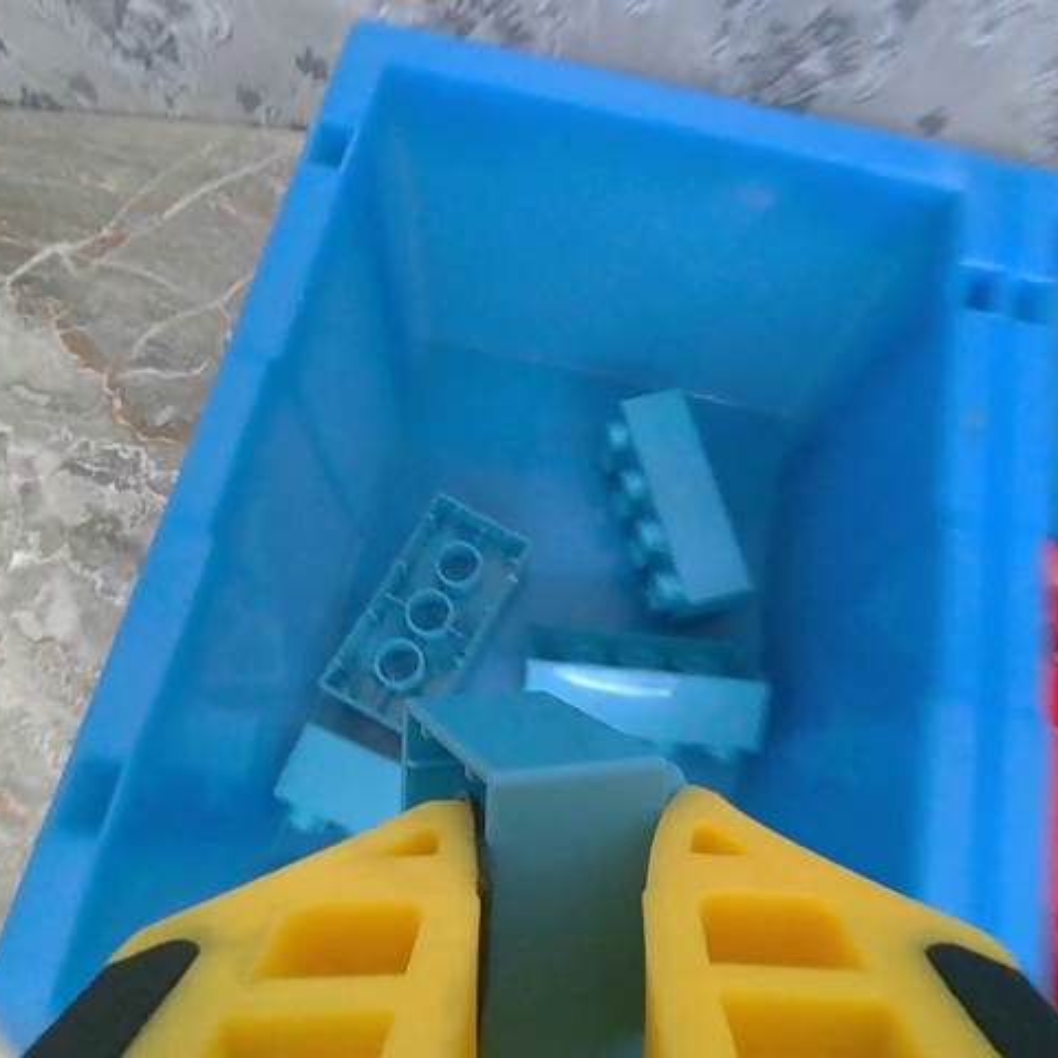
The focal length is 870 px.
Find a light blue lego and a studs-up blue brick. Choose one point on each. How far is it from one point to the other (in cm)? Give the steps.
Light blue lego: pixel (671, 693), depth ~ 22.5 cm
Studs-up blue brick: pixel (671, 508), depth ~ 24.5 cm
Offset across the image ~ 4.9 cm
Depth offset = 24.5 - 22.5 = 2.0 cm
Distance = sqrt(offset across the image**2 + depth offset**2) = sqrt(4.9**2 + 2.0**2) = 5.3 cm
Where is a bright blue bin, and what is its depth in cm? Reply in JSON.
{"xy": [519, 243], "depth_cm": 23.5}
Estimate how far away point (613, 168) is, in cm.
20.4
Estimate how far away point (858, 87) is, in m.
0.309
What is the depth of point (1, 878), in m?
0.233
